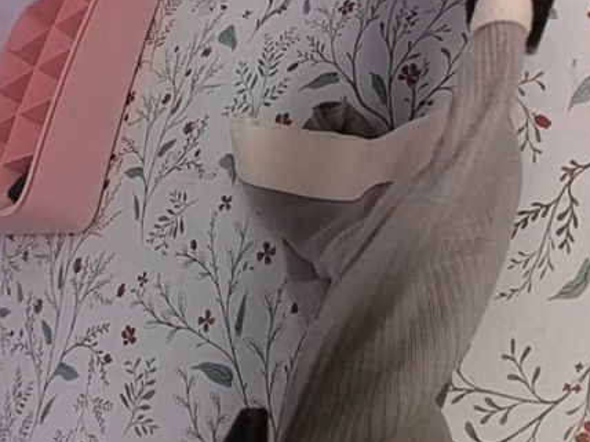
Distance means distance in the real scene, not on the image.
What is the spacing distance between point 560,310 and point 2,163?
482 mm

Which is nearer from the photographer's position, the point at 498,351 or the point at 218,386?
the point at 498,351

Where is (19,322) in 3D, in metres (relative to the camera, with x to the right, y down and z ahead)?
(-0.289, 0.112, 0.432)

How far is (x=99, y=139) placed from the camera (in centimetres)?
40.3

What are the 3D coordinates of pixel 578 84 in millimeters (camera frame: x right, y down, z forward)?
(160, -74, 224)

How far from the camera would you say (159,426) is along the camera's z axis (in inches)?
11.86

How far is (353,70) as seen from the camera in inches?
12.12

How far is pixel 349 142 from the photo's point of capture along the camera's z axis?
272 mm

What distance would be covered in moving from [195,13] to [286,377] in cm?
35.4

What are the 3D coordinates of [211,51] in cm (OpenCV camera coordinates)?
(-7.4, -15.0, 39.4)

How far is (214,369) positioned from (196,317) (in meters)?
0.039

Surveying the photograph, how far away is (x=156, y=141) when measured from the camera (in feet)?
1.289

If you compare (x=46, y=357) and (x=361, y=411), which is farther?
(x=46, y=357)

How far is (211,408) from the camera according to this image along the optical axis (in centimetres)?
28.5

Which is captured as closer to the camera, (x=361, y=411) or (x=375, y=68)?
(x=361, y=411)

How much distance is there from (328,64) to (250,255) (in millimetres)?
145

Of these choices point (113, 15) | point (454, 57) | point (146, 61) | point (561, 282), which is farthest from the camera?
point (146, 61)

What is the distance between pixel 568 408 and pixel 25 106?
0.528 metres

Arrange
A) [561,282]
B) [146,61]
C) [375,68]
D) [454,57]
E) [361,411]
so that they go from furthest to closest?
[146,61], [375,68], [454,57], [561,282], [361,411]

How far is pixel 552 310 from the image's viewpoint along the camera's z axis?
8.01 inches

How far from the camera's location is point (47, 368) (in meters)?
0.385

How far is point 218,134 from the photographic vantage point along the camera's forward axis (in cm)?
35.6

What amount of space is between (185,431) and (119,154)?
25.7cm
